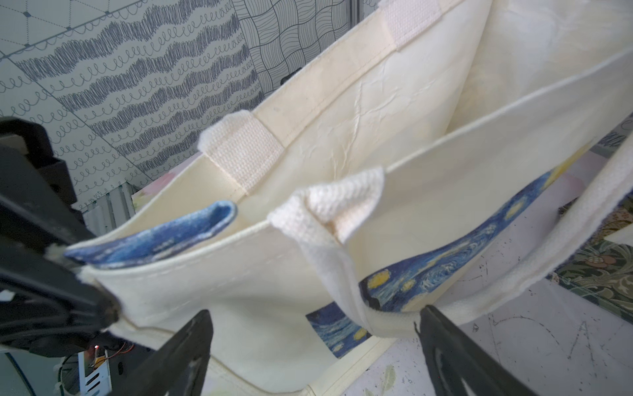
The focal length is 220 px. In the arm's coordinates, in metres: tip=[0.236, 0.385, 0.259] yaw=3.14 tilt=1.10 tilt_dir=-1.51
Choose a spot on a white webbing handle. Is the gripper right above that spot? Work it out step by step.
White webbing handle: at (342, 191)
Going straight down, the gripper lands at: (338, 352)
Error right in the image ≈ 0.015 m
Error up in the image ≈ 0.025 m
Image right, in the arm's axes = (cos(yaw), sin(yaw)) = (cos(3.14), sin(3.14)) = (-1.000, 0.002)
Image up, in the arm's axes = (-sin(yaw), cos(yaw)) = (-0.002, -1.000)
Move = error right × image right + error up × image up = 0.015 × (-1.000, 0.002) + 0.025 × (-0.002, -1.000) = (-0.015, -0.025) m
Target = tip + move = (0.236, 0.385) + (-0.015, -0.025) = (0.221, 0.360) m
Distance to move = √((-0.015)² + (-0.025)²) = 0.029 m
Lined up (within 0.02 m)? 0.029 ≥ 0.02, so no
